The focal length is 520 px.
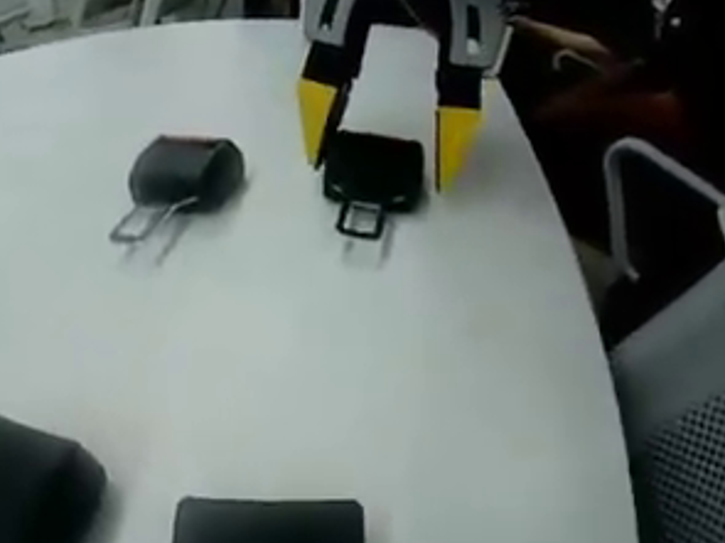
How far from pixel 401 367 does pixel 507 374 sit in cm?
4.4

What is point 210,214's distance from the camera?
26.2 cm

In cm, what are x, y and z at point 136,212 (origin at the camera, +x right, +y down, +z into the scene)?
(-11.6, -3.6, 25.9)

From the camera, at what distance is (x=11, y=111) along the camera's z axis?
38.8cm

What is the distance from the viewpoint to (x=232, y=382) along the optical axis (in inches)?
7.26

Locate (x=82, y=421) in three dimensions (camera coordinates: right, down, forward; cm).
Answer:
(-10.1, 5.0, 16.3)

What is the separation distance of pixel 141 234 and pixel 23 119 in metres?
0.245

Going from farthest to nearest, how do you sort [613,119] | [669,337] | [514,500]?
[613,119] > [669,337] > [514,500]

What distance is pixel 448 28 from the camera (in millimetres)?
248

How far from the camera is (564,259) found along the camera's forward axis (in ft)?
0.893

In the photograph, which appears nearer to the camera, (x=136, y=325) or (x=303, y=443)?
(x=303, y=443)

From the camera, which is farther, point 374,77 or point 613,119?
point 613,119

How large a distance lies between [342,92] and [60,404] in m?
0.199

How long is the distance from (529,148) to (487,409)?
0.249 meters

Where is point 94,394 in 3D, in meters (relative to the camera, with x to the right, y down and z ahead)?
(-0.099, 0.042, 0.173)

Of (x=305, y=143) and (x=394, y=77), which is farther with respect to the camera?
(x=394, y=77)

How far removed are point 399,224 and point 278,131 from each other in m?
0.123

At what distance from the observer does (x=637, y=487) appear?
0.188 m

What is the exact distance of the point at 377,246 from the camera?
0.254 meters

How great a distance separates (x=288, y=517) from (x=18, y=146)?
14.02 inches

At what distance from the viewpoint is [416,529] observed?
0.494 feet

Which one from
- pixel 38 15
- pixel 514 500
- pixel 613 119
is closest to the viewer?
pixel 514 500

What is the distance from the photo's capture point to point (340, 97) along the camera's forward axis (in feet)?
0.871
